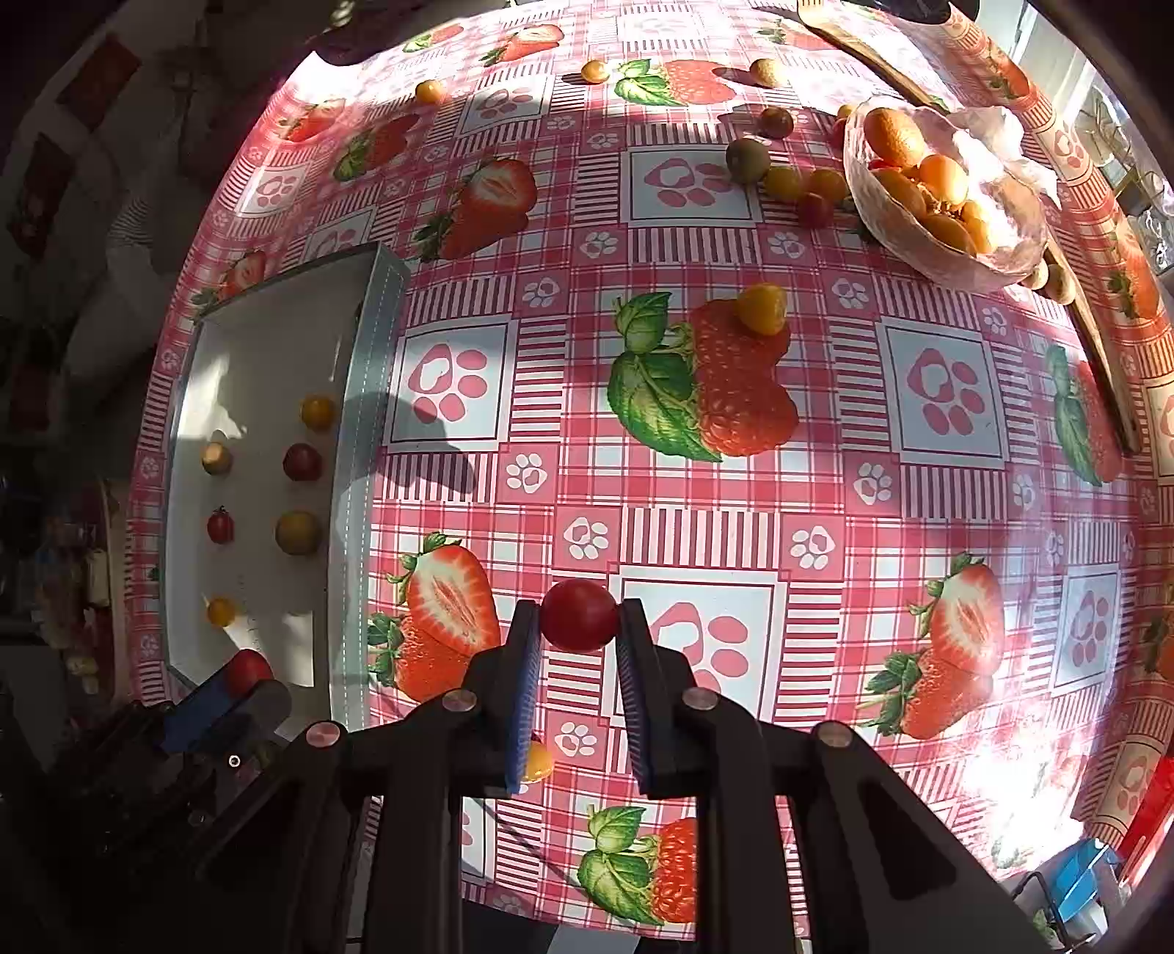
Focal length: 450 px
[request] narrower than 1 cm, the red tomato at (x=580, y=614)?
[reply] No
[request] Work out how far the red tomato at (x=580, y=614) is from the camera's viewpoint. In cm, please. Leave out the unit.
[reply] 11.2
